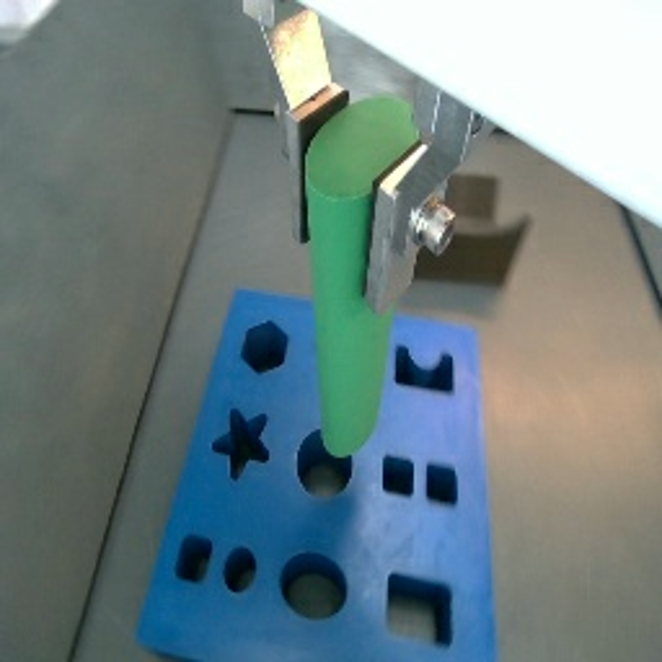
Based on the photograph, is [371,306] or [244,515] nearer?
[371,306]

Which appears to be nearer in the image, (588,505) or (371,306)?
(371,306)

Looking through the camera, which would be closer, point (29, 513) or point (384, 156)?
point (384, 156)

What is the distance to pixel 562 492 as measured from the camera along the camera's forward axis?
34.9cm

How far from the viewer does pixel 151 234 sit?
0.436 m

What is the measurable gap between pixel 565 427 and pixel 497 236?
0.502ft

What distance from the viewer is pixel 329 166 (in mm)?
126

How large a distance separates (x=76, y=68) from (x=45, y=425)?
27.6cm

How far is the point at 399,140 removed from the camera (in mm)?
130

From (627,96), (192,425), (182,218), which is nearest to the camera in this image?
(627,96)

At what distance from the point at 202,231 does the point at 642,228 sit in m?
0.533

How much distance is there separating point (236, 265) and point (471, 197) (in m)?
0.289

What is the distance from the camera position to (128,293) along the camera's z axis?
39.5 centimetres

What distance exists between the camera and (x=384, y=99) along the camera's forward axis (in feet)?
0.460

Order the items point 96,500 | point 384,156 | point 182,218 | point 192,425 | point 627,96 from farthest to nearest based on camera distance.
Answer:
1. point 182,218
2. point 192,425
3. point 96,500
4. point 384,156
5. point 627,96

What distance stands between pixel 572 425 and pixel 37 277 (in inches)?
19.09

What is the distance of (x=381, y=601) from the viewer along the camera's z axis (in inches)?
10.48

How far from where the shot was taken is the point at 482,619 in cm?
26.1

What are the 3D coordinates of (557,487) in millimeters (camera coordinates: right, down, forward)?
(205, 101, 351)

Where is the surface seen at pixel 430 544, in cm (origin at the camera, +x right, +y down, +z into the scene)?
(7.5, 11.1, 28.2)

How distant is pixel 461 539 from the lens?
0.931 feet

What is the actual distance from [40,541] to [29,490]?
29 millimetres

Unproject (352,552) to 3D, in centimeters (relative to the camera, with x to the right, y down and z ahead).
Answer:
(2.1, 11.4, 28.0)
